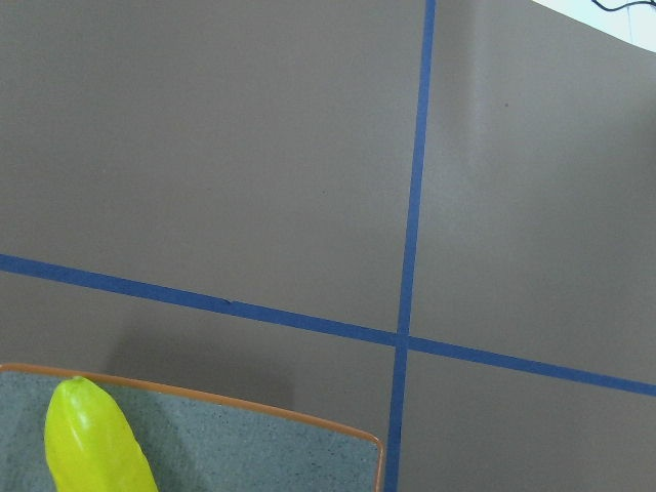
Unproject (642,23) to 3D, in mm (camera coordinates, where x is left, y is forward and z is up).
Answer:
(-514, 772, 368)

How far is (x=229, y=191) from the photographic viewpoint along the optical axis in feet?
1.159

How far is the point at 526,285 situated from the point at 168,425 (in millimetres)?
312

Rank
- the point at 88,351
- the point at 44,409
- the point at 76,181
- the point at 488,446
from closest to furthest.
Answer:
the point at 44,409
the point at 88,351
the point at 76,181
the point at 488,446

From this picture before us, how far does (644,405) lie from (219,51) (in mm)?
476

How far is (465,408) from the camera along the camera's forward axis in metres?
0.367

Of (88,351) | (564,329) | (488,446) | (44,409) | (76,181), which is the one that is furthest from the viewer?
(564,329)

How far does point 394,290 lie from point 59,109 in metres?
0.275

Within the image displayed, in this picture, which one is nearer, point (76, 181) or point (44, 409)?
point (44, 409)

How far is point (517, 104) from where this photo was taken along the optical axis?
1.551 ft

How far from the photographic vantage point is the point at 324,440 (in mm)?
269

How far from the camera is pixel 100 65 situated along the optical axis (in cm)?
34.8

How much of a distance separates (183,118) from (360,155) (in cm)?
14.3

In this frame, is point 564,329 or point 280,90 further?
point 564,329

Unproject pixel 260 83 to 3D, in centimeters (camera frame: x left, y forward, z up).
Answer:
(5.5, 38.6, 13.4)

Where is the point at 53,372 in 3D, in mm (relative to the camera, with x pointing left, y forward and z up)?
(137, 237, -62)

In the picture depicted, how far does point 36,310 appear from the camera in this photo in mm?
293

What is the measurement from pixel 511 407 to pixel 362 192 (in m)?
0.210

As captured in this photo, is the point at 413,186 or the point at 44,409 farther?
the point at 413,186

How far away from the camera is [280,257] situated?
0.352m

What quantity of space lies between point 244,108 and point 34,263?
0.610 feet

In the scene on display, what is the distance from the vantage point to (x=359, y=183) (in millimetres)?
390

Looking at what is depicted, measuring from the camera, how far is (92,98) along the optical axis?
1.113 ft
